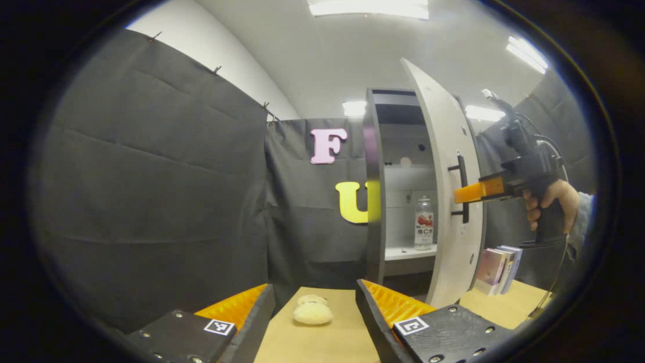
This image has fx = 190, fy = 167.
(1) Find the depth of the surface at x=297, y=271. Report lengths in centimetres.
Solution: 120 centimetres
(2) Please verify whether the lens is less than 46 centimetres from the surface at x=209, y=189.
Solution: No
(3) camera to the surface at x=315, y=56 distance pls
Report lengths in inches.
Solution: 92 inches
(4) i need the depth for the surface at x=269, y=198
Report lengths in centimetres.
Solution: 141 centimetres
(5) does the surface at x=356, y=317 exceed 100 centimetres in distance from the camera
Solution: No
